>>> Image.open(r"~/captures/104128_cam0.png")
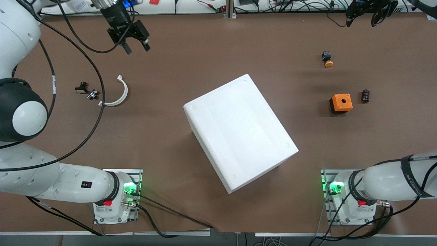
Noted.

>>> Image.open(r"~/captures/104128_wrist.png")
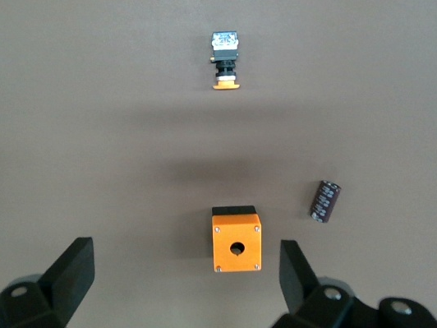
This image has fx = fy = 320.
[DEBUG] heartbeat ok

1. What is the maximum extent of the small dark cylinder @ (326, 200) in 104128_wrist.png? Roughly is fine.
7 cm
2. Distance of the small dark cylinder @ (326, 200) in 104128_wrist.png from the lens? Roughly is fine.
50 cm
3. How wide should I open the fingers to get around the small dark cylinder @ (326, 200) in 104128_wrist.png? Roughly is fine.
3 cm
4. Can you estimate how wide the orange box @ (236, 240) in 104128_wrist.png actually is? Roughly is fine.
7 cm
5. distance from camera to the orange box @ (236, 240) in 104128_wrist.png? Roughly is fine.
47 cm
